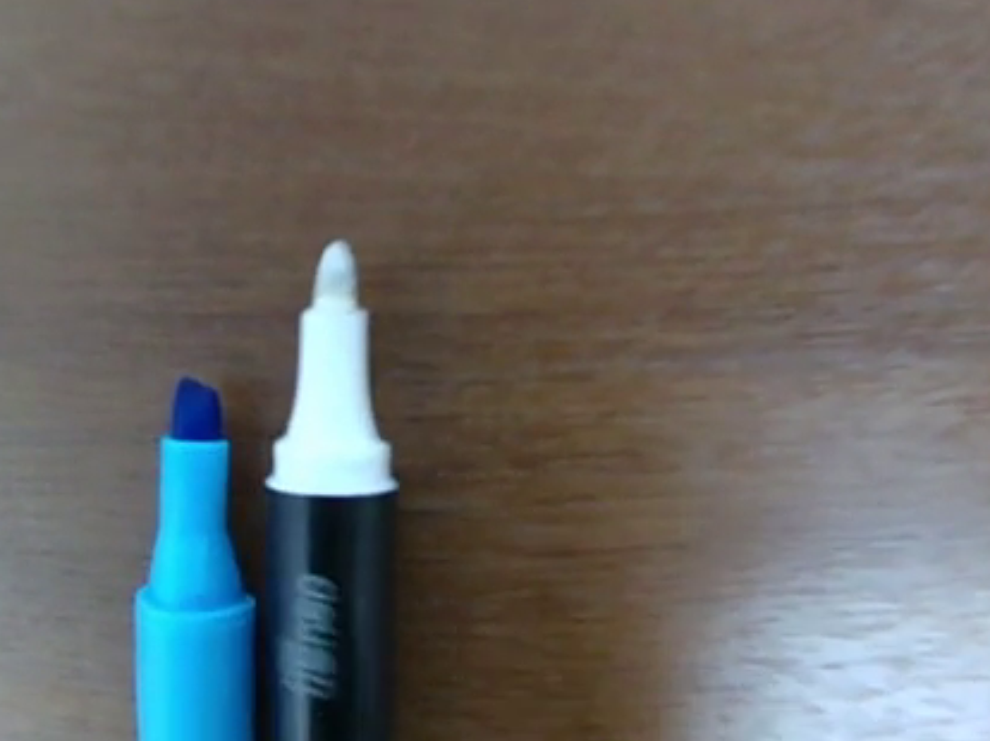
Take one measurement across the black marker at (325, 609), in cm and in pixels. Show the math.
Real size: about 1.3 cm
Endpoints: (267, 609), (389, 611)
Size in pixels = sqrt((389 - 267)^2 + (611 - 609)^2) = 122 px
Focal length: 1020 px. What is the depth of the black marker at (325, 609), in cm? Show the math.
Depth = focal length * real size / size in pixels = 1020 * 1.3 / 122 = 10.9 cm
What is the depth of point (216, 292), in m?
0.12
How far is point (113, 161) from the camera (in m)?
0.12
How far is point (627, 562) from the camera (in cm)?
11.6
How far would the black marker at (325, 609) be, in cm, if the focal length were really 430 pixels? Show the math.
Depth = focal length * real size / size in pixels = 430 * 1.3 / 122 = 4.6 cm
